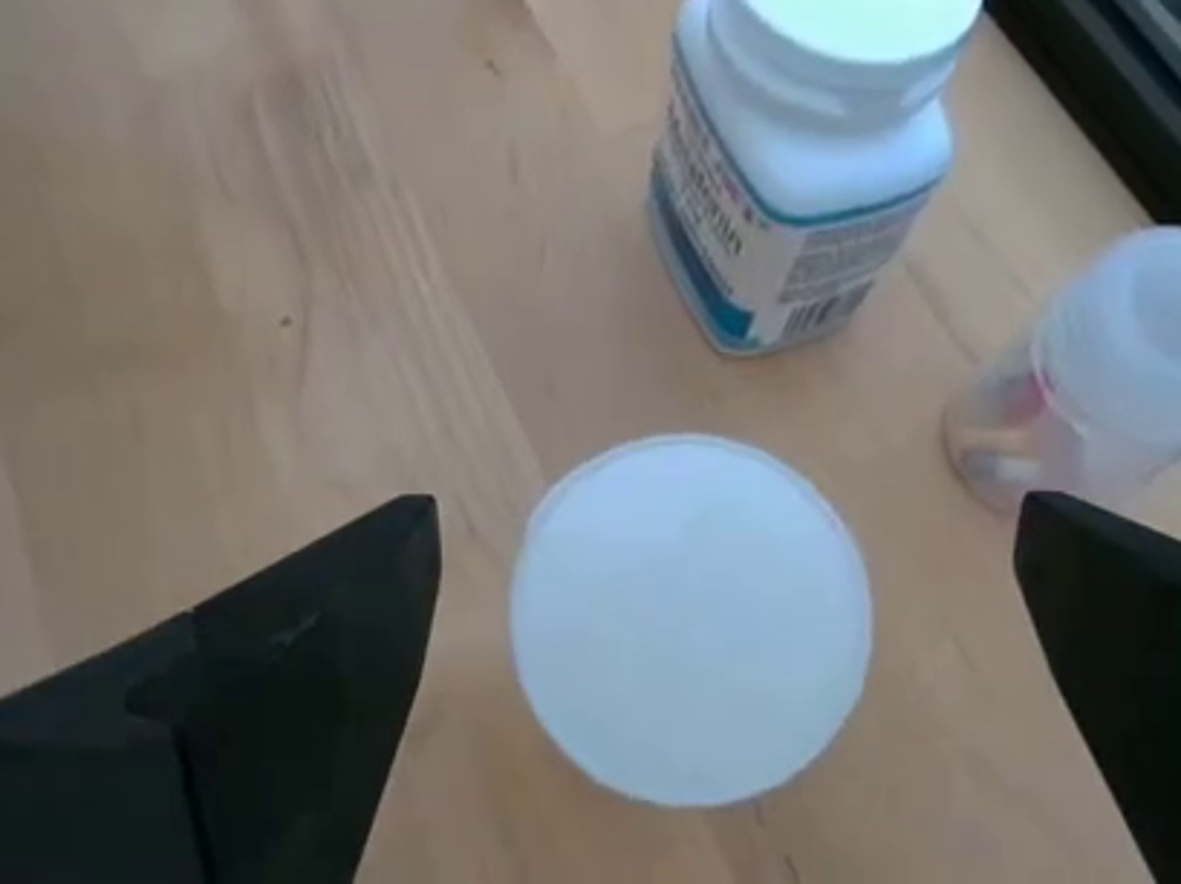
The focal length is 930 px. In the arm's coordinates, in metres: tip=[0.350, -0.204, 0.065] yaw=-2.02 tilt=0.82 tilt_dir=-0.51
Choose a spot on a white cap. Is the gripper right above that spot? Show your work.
White cap: pixel (685, 585)
Going straight down, the gripper lands at: (716, 544)
Offset right in the picture ≈ -0.003 m
Offset up in the picture ≈ -0.005 m
Picture right, in the arm's axes = (cos(yaw), sin(yaw)) = (cos(-2.02), sin(-2.02)) = (-0.434, -0.901)
Picture up, in the arm's axes = (-sin(yaw), cos(yaw)) = (0.901, -0.434)
Move = offset right × picture right + offset up × picture up = -0.003 × (-0.434, -0.901) + (-0.005) × (0.901, -0.434) = (-0.003, 0.005) m
Goal = tip + move = (0.350, -0.204) + (-0.003, 0.005) = (0.347, -0.199) m
Length of the move = √((-0.003)² + 0.005²) = 0.006 m
Lined up (within 0.02 m)? 0.006 < 0.02, so yes
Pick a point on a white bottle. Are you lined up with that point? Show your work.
White bottle: pixel (801, 160)
Going straight down, the gripper lands at: (716, 544)
Offset right in the picture ≈ 0.017 m
Offset up in the picture ≈ 0.062 m
Picture right, in the arm's axes = (cos(yaw), sin(yaw)) = (cos(-2.02), sin(-2.02)) = (-0.434, -0.901)
Picture up, in the arm's axes = (-sin(yaw), cos(yaw)) = (0.901, -0.434)
Move = offset right × picture right + offset up × picture up = 0.017 × (-0.434, -0.901) + 0.062 × (0.901, -0.434) = (0.048, -0.042) m
Goal = tip + move = (0.350, -0.204) + (0.048, -0.042) = (0.398, -0.246) m
Length of the move = √(0.048² + (-0.042)²) = 0.064 m
Lined up (within 0.02 m)? 0.064 ≥ 0.02, so no
